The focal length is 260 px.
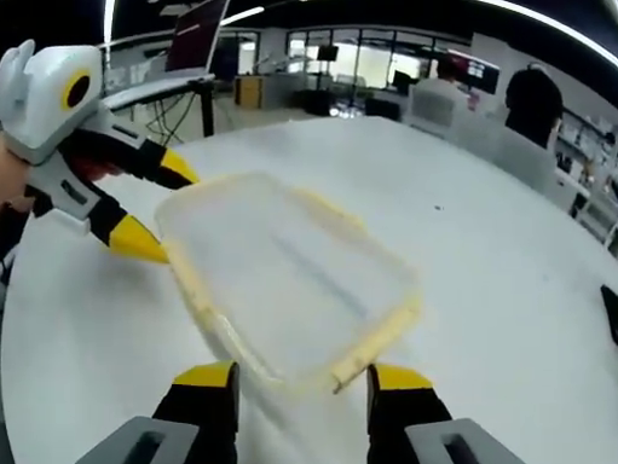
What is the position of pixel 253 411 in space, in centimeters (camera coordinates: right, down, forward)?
(-3.3, 10.7, 12.4)

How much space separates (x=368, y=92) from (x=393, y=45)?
1288 mm

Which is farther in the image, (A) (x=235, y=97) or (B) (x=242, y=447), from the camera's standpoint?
(A) (x=235, y=97)

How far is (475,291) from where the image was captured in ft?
0.72

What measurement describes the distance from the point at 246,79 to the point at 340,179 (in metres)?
4.89

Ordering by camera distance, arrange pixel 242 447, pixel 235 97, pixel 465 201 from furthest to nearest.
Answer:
1. pixel 235 97
2. pixel 465 201
3. pixel 242 447

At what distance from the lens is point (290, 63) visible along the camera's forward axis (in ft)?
14.57

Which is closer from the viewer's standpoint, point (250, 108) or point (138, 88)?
point (138, 88)

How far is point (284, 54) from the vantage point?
175.88 inches

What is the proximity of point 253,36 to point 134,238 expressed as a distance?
584.5cm

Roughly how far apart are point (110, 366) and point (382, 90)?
5.28 metres

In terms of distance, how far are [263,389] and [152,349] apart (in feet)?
0.28

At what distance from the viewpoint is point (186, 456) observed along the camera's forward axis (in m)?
0.04

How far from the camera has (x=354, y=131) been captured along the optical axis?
683 millimetres

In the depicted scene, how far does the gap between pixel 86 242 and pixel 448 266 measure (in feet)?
1.39

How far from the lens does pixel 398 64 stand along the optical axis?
4.08 metres

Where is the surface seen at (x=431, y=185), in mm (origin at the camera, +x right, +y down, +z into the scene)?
(220, -87, 422)

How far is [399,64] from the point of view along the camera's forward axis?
160.47 inches

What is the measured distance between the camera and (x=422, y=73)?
12.793 feet

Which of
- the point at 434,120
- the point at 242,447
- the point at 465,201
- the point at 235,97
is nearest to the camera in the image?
the point at 242,447

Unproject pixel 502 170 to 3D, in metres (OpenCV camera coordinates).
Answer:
(0.647, -0.218, 0.663)

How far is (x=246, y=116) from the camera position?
3962 millimetres

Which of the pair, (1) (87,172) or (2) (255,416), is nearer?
(2) (255,416)
